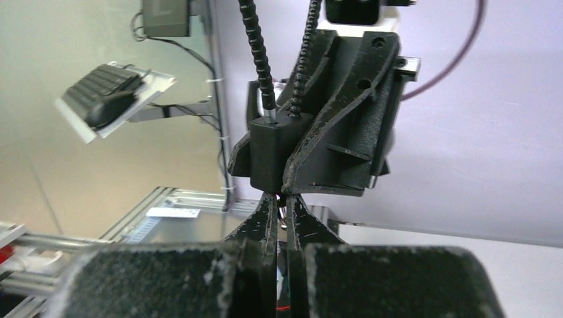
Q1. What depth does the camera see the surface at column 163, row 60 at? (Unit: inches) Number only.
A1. 30.6

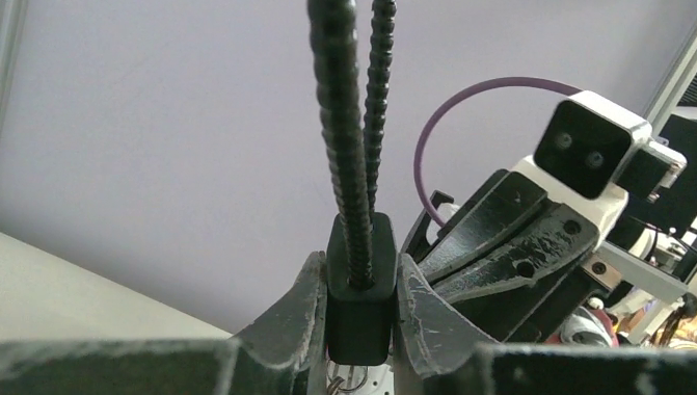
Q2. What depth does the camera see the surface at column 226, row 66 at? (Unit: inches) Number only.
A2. 30.5

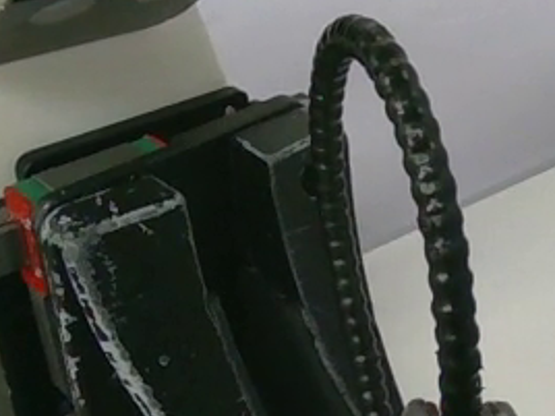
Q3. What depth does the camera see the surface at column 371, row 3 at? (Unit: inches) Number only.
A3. 29.4

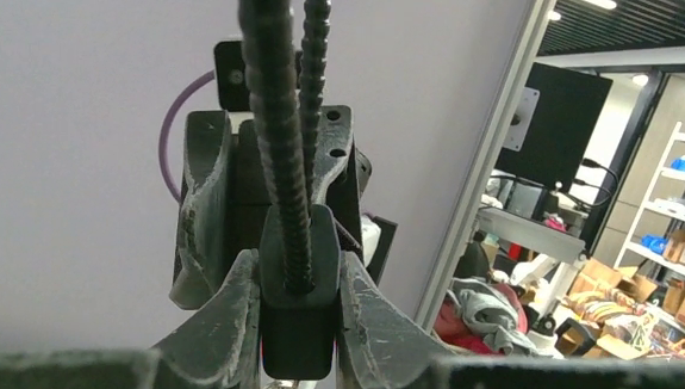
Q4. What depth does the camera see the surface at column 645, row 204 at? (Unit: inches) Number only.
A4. 174.0

